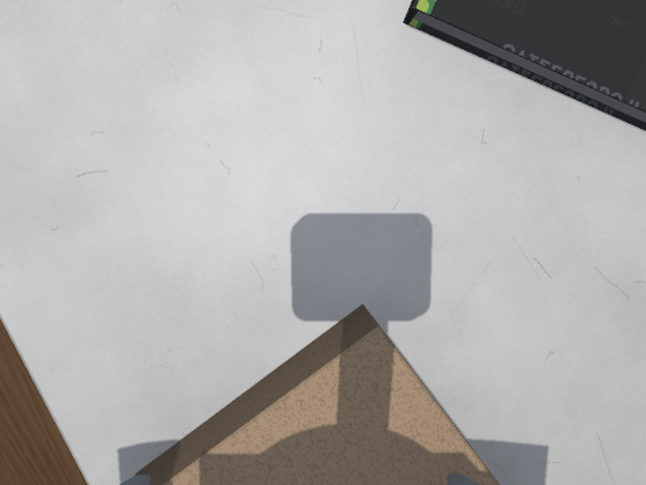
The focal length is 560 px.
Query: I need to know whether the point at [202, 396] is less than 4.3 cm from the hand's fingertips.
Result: No
